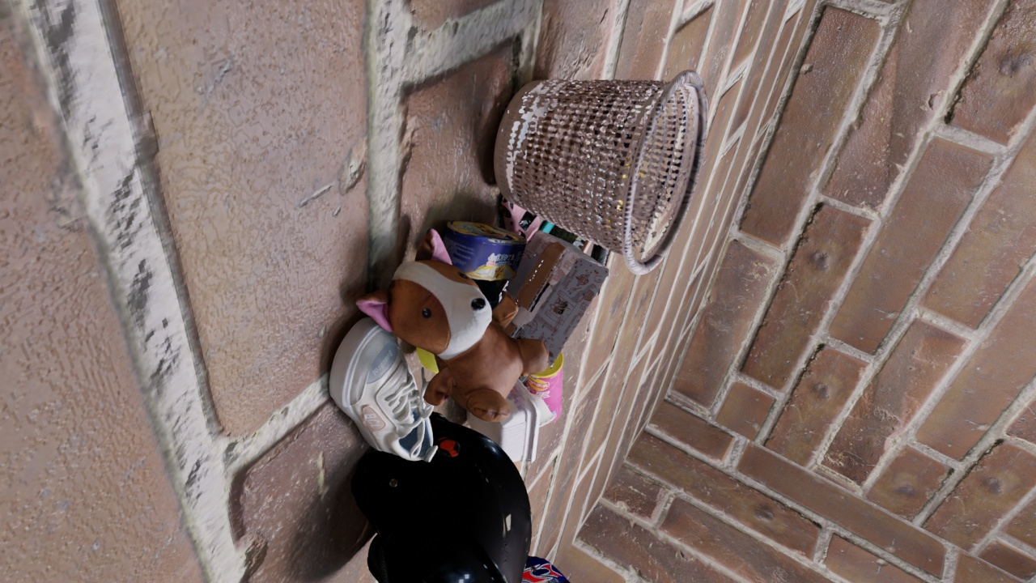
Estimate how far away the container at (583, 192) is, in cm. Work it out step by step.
Edges: (535, 190), (626, 190)
Real size across the line of sight ≈ 12.7 cm
Apparent size = 626 - 535 = 91 px
Focal length ≈ 740 px
Distance from the camera = focal length × real size / apparent size = 740 × 12.7 / 91 = 103.3 cm
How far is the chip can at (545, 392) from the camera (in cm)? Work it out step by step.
Edges: (558, 355), (556, 419)
Real size across the line of sight ≈ 12.1 cm
Apparent size = √((558 - 556)² + (419 - 355)²) = 64 px
Distance from the camera = focal length × real size / apparent size = 740 × 12.1 / 64 = 139.9 cm
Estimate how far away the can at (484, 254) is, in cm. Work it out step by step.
Edges: (444, 244), (526, 244)
Real size across the line of sight ≈ 9.6 cm
Apparent size = 526 - 444 = 82 px
Distance from the camera = focal length × real size / apparent size = 740 × 9.6 / 82 = 86.6 cm
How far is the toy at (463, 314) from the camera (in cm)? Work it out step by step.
Edges: (381, 289), (506, 419)
Real size across the line of sight ≈ 18.6 cm
Apparent size = √((506 - 381)² + (419 - 289)²) = 180 px
Distance from the camera = focal length × real size / apparent size = 740 × 18.6 / 180 = 76.5 cm
